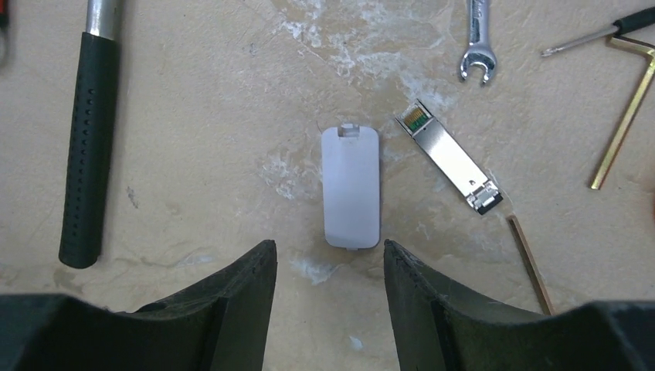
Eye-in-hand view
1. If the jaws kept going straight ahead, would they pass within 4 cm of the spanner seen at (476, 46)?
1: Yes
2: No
2: No
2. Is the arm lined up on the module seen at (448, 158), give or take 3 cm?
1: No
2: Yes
1: No
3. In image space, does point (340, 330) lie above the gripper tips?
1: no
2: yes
1: no
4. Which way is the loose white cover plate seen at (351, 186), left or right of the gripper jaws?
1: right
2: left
1: right
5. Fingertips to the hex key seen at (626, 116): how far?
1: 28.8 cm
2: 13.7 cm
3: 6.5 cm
2: 13.7 cm
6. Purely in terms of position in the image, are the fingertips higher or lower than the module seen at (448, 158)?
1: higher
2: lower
2: lower
